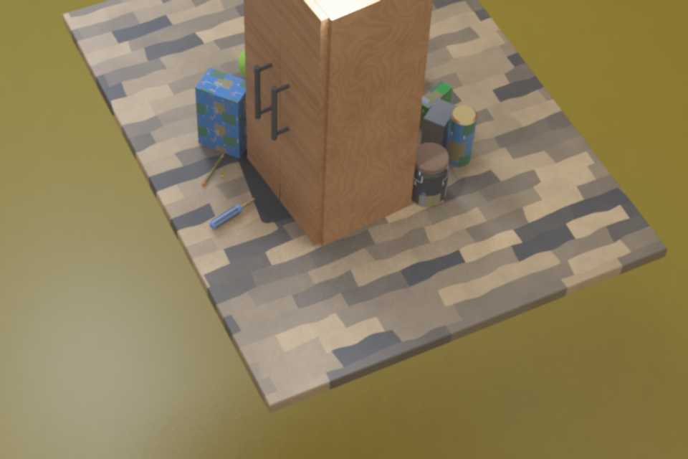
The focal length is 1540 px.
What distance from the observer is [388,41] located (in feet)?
8.590

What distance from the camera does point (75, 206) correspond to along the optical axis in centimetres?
413.2

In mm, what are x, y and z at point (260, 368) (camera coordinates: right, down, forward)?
(-152, 252, 2795)

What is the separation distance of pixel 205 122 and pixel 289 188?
23.9 cm

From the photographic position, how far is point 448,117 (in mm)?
3067

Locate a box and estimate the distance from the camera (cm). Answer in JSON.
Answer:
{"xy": [437, 123], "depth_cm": 305.7}

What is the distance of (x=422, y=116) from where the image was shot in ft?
10.277

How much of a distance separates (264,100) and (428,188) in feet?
1.217

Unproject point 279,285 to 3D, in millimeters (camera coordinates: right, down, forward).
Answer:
(-121, 106, 2909)

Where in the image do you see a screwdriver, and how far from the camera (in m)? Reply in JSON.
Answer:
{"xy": [228, 214], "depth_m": 2.987}

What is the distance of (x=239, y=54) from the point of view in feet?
10.754

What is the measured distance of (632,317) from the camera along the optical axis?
13.027 feet

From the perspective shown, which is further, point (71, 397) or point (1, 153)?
point (1, 153)

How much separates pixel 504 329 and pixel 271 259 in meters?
1.146

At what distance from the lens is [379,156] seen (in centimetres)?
285.5

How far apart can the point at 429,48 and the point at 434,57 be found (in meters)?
0.027

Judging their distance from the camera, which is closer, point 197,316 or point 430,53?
point 430,53

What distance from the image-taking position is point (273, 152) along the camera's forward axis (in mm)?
2950

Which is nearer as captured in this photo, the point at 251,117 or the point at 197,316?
the point at 251,117
